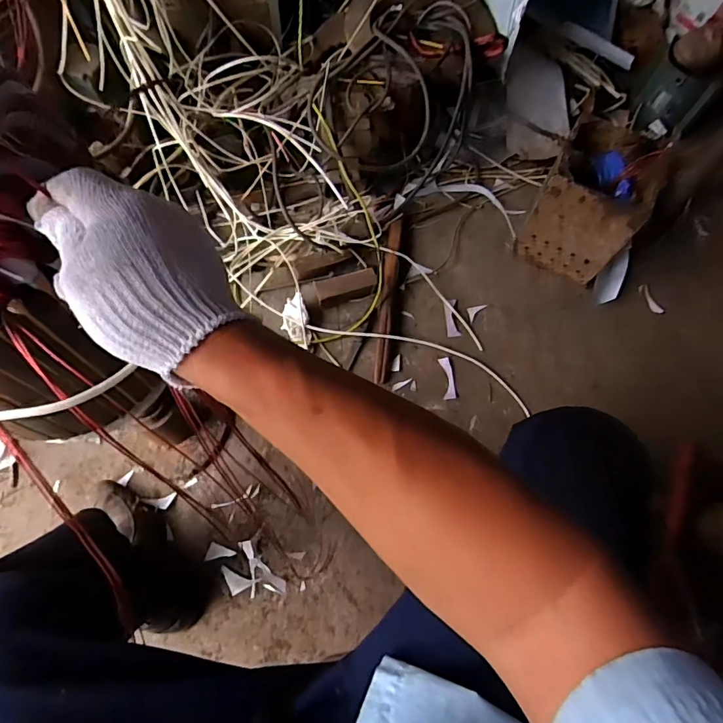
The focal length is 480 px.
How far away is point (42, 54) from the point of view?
2.906ft

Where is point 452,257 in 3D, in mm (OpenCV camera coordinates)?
(204, -235, 1085)

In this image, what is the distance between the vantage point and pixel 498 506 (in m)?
0.25

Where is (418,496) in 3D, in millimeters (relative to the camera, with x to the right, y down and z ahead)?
(30, 70, 248)

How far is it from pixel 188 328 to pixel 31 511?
83.0 centimetres

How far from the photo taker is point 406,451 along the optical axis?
0.829 feet

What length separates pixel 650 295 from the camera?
1.07m

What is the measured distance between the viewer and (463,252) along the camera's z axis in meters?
1.11

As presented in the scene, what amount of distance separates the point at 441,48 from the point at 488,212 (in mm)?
353

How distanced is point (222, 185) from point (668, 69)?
1133 mm

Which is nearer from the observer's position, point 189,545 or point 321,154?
point 189,545

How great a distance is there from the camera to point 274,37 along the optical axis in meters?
1.10

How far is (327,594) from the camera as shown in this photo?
2.646ft

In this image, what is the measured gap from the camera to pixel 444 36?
98.4 cm

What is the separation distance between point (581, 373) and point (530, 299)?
7.66 inches

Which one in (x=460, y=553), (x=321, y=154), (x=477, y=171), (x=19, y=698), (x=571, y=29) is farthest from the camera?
(x=571, y=29)

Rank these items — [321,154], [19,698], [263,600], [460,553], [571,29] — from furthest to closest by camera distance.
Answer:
[571,29] > [321,154] > [263,600] > [19,698] > [460,553]

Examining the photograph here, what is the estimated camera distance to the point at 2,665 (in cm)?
35.8

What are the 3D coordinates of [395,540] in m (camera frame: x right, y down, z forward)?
(0.018, 0.097, 0.262)

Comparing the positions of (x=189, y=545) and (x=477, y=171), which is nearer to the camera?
(x=189, y=545)

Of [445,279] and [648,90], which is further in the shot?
[648,90]

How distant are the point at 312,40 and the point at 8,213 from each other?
3.633 feet

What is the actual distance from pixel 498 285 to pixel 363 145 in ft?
1.38
